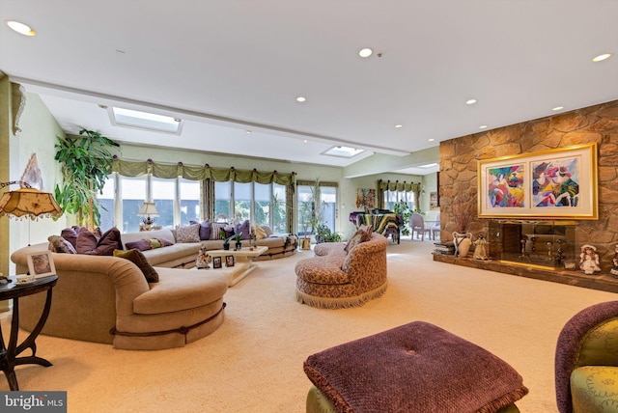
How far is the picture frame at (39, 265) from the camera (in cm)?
194.0
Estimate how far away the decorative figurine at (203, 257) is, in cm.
405.9
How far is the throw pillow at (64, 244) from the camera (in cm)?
272.1
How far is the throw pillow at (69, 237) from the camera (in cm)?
334.2
